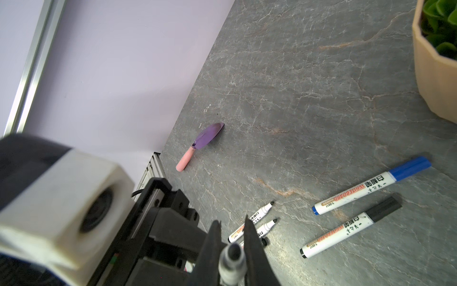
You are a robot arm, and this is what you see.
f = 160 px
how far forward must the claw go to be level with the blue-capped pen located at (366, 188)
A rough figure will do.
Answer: I'd say 9 cm.
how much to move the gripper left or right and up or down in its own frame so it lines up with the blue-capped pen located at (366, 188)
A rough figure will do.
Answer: The in-plane displacement from the gripper axis to the blue-capped pen located at (366, 188) amounts to 17 cm to the right and 6 cm down.
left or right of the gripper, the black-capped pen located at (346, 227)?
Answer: Right, I think.
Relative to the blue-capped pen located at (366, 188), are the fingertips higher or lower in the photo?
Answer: The fingertips are lower in the photo.
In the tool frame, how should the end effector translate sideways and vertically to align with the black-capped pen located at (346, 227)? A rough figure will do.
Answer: It's 15 cm to the right and 10 cm down in the gripper's frame.
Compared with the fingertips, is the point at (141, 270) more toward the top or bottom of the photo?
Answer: The point at (141, 270) is nearer the bottom of the photo than the fingertips.
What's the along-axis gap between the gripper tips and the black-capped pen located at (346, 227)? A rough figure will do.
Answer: Something like 7 cm.
